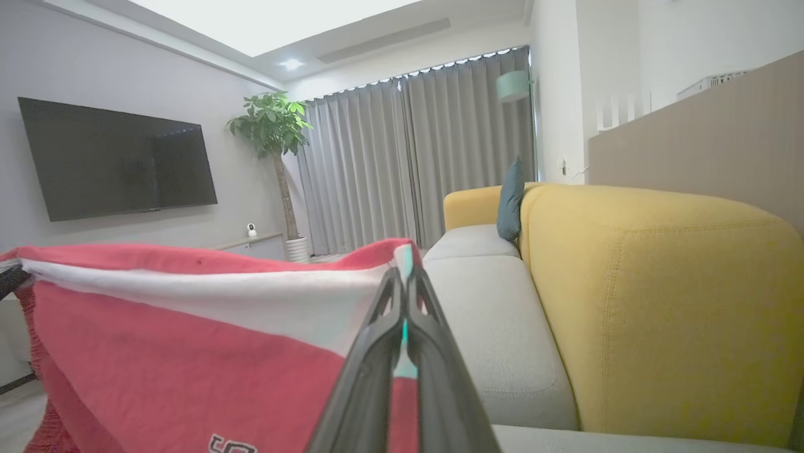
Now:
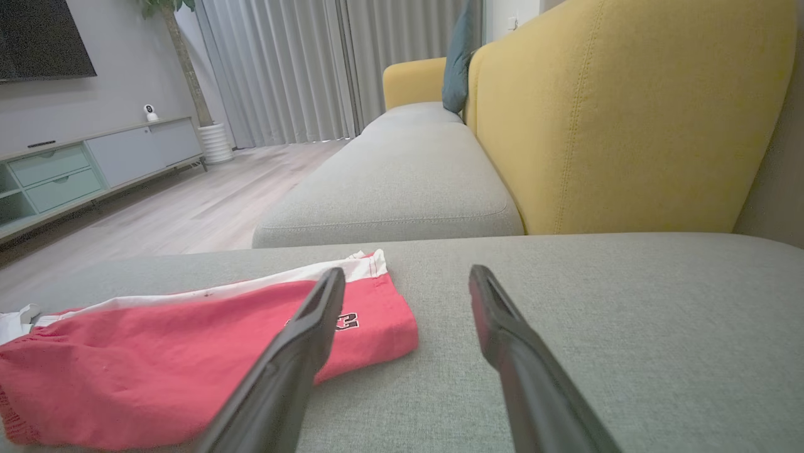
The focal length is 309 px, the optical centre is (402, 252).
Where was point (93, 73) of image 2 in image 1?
[215, 201]
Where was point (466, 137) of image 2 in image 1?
[520, 278]
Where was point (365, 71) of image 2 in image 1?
[428, 194]
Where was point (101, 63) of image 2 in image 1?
[222, 194]
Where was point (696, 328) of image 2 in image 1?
out of view
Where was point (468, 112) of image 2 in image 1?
[522, 245]
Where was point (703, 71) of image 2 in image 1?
[720, 301]
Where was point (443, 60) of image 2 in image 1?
[498, 192]
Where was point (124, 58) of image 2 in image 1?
[239, 189]
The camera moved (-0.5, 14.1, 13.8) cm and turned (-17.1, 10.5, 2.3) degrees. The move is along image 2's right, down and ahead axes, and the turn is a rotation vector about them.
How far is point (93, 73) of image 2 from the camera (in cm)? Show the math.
Match in image 1: (215, 201)
Lens distortion: too large to triangulate
Estimated depth ≈ 212.4 cm
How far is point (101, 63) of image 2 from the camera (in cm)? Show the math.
Match in image 1: (222, 194)
Lens distortion: too large to triangulate
Estimated depth ≈ 224.9 cm
